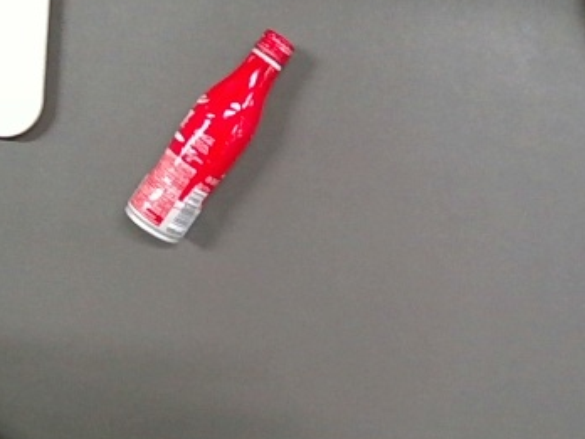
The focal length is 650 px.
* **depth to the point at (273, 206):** 567 millimeters
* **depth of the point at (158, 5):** 567 millimeters
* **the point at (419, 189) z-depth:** 555 millimeters
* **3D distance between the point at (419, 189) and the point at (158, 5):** 270 millimeters
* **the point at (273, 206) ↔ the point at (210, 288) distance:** 92 millimeters
